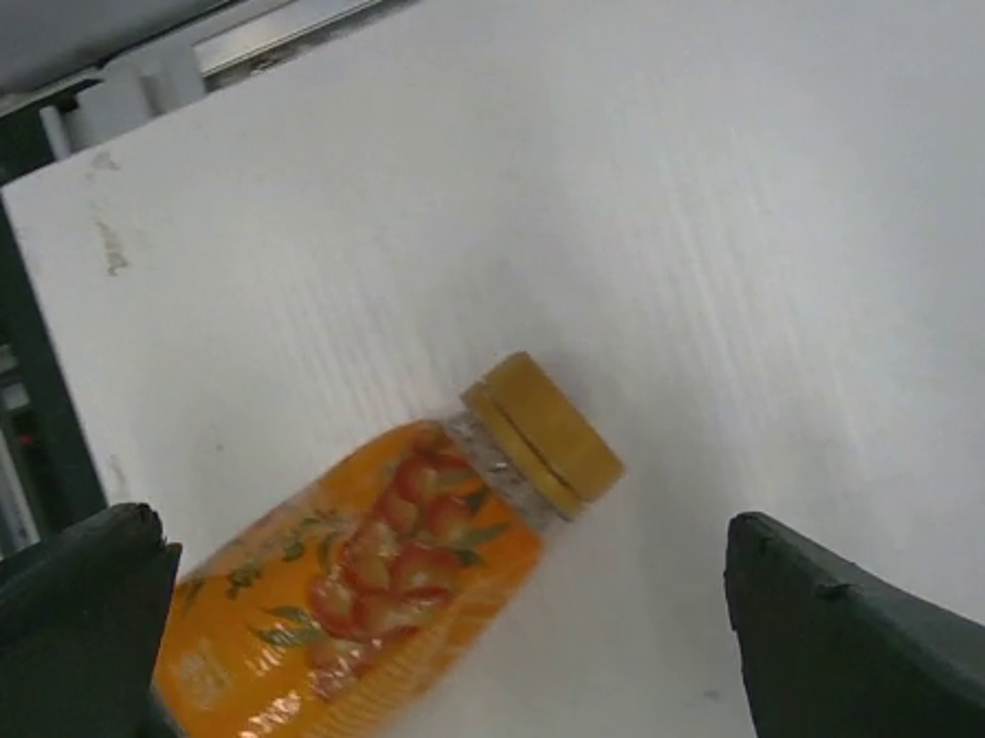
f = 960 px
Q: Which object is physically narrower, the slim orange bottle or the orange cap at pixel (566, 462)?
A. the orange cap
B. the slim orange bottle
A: A. the orange cap
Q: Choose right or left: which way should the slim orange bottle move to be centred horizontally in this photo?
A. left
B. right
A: B. right
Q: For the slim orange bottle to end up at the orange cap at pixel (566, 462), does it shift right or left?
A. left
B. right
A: B. right
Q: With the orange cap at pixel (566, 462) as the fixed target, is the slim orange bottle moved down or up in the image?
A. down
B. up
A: B. up
